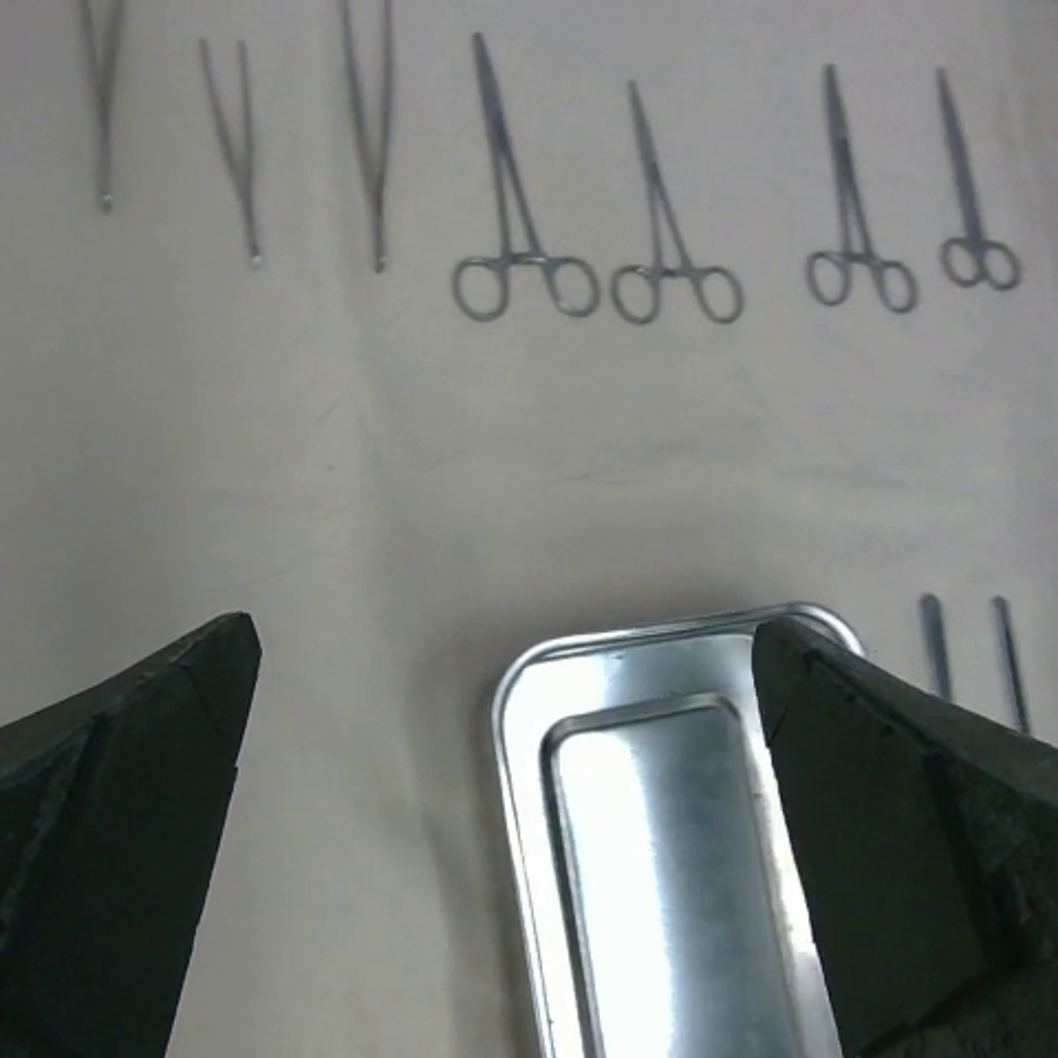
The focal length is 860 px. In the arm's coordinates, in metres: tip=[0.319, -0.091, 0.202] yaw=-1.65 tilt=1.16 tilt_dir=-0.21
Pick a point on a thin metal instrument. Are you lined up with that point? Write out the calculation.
Thin metal instrument: pixel (653, 274)
Spot straight below the gripper: (370, 708)
Gap right in the picture ≈ 0.121 m
Gap up in the picture ≈ 0.200 m
Picture right, in the arm's axes = (cos(yaw), sin(yaw)) = (cos(-1.65), sin(-1.65)) = (-0.079, -0.997)
Picture up, in the arm's axes = (-sin(yaw), cos(yaw)) = (0.997, -0.079)
Move = gap right * picture right + gap up * picture up = 0.121 * (-0.079, -0.997) + 0.200 * (0.997, -0.079) = (0.190, -0.136) m
Target = tip + move = (0.319, -0.091) + (0.190, -0.136) = (0.509, -0.227) m
Length of the move = sqrt(0.190^2 + (-0.136)^2) = 0.234 m
Lined up (within 0.02 m)? 0.234 >= 0.02, so no
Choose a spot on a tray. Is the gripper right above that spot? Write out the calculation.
Tray: pixel (662, 913)
Spot straight below the gripper: (370, 708)
Gap right in the picture ≈ 0.119 m
Gap up in the picture ≈ -0.077 m
Picture right, in the arm's axes = (cos(yaw), sin(yaw)) = (cos(-1.65), sin(-1.65)) = (-0.079, -0.997)
Picture up, in the arm's axes = (-sin(yaw), cos(yaw)) = (0.997, -0.079)
Move = gap right * picture right + gap up * picture up = 0.119 * (-0.079, -0.997) + (-0.077) * (0.997, -0.079) = (-0.086, -0.113) m
Target = tip + move = (0.319, -0.091) + (-0.086, -0.113) = (0.233, -0.204) m
Length of the move = sqrt((-0.086)^2 + (-0.113)^2) = 0.142 m
Lined up (within 0.02 m)? 0.142 >= 0.02, so no
